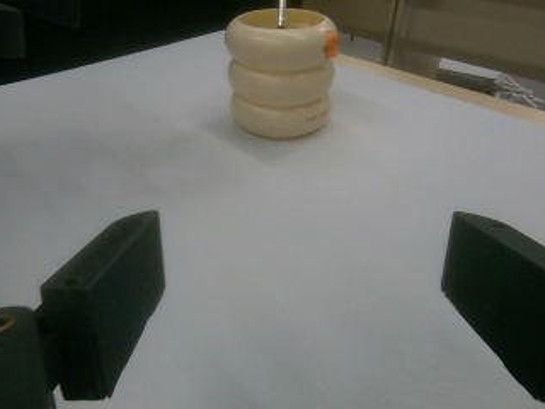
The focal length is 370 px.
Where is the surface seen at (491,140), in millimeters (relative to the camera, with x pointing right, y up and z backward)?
(213, 62, -360)

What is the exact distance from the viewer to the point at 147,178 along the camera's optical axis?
0.31 meters

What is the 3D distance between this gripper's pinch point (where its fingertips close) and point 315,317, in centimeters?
11.2

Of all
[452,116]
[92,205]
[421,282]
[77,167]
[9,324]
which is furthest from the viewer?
[452,116]

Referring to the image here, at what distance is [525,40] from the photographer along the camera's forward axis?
1.32 metres

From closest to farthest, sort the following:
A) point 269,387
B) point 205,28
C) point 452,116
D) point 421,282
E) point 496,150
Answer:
point 269,387 < point 421,282 < point 496,150 < point 452,116 < point 205,28

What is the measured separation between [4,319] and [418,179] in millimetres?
300

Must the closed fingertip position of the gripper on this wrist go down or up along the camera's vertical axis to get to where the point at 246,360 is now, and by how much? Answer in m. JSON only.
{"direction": "down", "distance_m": 0.071}

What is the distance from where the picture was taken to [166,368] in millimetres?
185

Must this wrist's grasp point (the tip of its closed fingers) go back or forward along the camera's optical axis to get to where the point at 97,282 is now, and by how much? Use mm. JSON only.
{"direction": "back", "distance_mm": 45}

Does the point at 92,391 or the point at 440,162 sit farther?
the point at 440,162

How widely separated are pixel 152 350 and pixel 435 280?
17.0cm

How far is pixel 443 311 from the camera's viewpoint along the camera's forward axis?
211mm

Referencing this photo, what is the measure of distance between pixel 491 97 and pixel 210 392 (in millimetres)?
503

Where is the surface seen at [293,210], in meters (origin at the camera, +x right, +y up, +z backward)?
(0.016, -0.004, -0.279)

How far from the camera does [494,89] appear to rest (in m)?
2.04

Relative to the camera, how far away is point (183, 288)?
0.22 m

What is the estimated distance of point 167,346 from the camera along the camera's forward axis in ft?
0.64

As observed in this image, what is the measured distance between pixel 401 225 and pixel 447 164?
0.329ft

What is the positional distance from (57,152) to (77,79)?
0.590 ft

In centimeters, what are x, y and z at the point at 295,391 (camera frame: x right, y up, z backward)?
(1.1, -9.0, -17.7)

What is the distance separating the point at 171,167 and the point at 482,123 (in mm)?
319

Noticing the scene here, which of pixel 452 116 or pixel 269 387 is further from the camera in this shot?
pixel 452 116

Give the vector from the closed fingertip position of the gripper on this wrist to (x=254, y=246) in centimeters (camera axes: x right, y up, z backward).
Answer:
(-2.0, -2.0, -13.7)

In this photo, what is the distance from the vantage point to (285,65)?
0.31 m

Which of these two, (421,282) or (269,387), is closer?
(269,387)

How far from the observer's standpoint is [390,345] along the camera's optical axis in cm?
19.5
